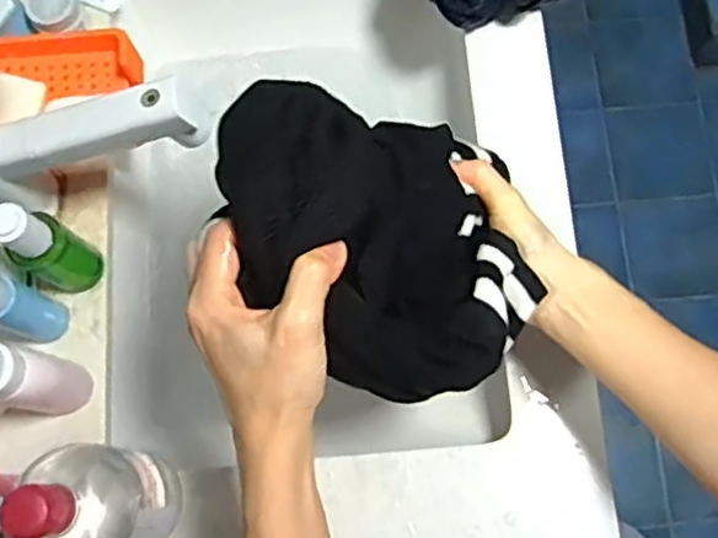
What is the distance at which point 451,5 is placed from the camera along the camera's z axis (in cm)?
60.1

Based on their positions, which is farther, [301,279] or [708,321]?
[708,321]

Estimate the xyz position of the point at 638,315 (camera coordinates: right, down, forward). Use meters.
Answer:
(0.170, 0.028, 0.458)

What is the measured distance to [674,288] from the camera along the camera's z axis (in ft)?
4.62

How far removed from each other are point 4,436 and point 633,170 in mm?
1243

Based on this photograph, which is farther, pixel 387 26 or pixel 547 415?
pixel 387 26

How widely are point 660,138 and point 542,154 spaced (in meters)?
1.00

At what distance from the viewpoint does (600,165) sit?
148.3 cm

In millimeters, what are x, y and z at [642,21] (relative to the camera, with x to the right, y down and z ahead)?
(589, -515, 1567)

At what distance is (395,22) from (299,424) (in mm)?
469

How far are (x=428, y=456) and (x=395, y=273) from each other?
7.34 inches

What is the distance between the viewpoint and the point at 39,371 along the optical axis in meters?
0.50

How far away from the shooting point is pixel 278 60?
77.3 centimetres

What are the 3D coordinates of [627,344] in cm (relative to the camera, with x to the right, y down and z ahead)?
(16.2, 4.6, 45.4)

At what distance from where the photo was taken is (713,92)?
1507 mm

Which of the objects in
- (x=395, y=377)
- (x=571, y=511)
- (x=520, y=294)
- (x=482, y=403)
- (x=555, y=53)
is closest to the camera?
(x=395, y=377)

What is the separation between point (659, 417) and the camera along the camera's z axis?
43.9 centimetres

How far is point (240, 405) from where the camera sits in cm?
38.4

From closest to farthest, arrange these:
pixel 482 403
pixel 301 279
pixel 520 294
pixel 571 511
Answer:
pixel 301 279, pixel 520 294, pixel 571 511, pixel 482 403

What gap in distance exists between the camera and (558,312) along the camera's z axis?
1.578 feet

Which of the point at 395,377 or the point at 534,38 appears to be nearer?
the point at 395,377

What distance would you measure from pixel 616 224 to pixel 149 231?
3.285ft

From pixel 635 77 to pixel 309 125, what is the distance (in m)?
1.32
